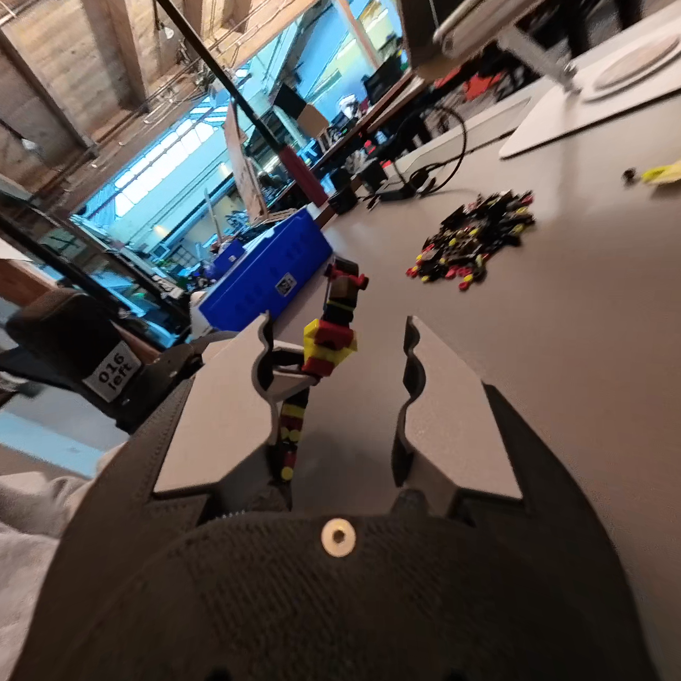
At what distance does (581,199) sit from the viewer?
8.97 inches

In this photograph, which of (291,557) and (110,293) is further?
(110,293)

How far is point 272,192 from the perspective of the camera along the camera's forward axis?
16.155 ft

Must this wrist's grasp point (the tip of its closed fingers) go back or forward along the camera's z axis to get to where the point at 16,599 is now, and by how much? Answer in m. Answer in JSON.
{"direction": "forward", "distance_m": 0.048}

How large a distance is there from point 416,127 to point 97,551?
2794 millimetres

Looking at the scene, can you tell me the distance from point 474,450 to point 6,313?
20.458 feet

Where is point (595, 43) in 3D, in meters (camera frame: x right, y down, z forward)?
(1.827, -2.129, 2.046)

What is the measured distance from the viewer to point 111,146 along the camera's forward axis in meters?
4.86

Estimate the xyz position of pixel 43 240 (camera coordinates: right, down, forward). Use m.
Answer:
(-5.116, -1.718, 4.915)

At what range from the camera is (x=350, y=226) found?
2.139 feet

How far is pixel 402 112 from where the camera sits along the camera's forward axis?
2.00 meters

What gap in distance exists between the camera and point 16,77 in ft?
10.22

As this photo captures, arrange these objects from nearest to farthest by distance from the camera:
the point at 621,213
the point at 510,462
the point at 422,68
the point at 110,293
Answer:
the point at 510,462 → the point at 621,213 → the point at 422,68 → the point at 110,293

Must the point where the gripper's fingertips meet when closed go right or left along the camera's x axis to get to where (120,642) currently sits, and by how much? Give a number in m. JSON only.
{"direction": "left", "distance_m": 0.030}

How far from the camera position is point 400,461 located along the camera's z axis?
7.7 cm

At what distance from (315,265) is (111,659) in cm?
58.8

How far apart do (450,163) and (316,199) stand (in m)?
0.61

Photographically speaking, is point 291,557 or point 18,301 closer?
point 291,557

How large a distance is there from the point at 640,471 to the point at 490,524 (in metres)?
0.10

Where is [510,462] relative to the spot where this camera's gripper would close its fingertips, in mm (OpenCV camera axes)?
(40, 43, -86)

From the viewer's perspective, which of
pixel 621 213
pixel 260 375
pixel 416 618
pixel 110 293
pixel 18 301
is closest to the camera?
pixel 416 618

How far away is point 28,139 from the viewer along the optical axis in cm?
360.4

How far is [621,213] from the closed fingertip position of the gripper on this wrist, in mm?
209

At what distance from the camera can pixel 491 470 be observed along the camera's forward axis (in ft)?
0.21

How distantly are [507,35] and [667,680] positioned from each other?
476 mm

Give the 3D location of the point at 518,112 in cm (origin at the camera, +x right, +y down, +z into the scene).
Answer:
(27.4, -35.2, 44.1)

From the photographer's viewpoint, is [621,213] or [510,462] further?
[621,213]
